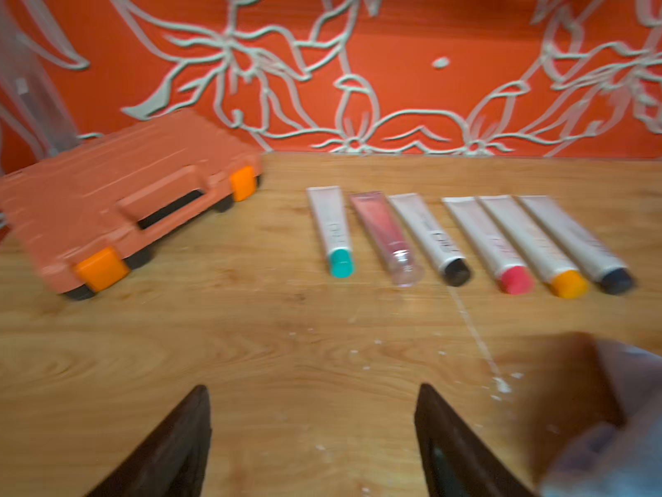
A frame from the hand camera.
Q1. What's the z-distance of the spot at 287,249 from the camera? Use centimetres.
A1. Approximately 35.0 centimetres

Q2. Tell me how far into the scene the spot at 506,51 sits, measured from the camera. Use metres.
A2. Approximately 0.412 metres

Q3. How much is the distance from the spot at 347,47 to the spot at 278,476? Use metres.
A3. Approximately 0.468 metres

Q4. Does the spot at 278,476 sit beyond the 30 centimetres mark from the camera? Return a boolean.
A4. False

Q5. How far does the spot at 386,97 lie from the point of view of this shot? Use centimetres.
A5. Approximately 44.2 centimetres

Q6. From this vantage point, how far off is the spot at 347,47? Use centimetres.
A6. Approximately 39.0 centimetres

